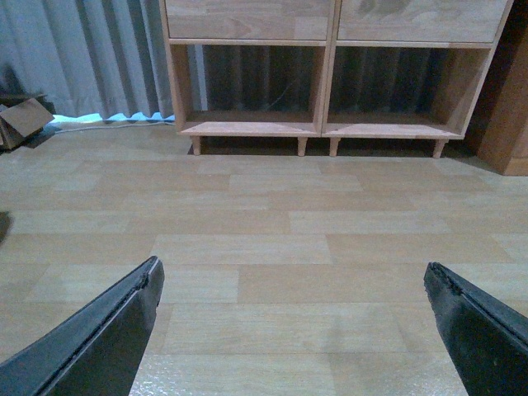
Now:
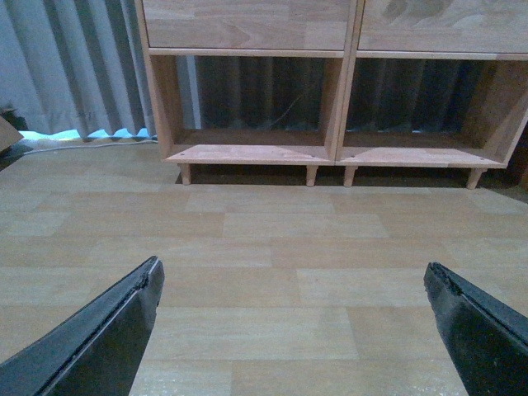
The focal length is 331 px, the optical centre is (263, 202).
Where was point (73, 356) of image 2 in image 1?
on the gripper
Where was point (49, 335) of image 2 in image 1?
on the gripper
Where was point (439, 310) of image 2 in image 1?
on the gripper
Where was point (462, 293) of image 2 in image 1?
on the gripper
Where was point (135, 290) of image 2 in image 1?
on the gripper
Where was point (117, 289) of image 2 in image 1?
on the gripper
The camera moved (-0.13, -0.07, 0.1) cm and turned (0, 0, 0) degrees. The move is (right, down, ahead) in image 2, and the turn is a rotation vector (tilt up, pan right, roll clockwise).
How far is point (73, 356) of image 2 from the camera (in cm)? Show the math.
Same point in image 1: it moves with the camera, so can't triangulate
Estimated depth: about 6.3 cm
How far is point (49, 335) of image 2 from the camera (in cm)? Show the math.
Same point in image 1: it moves with the camera, so can't triangulate
Estimated depth: about 6.6 cm
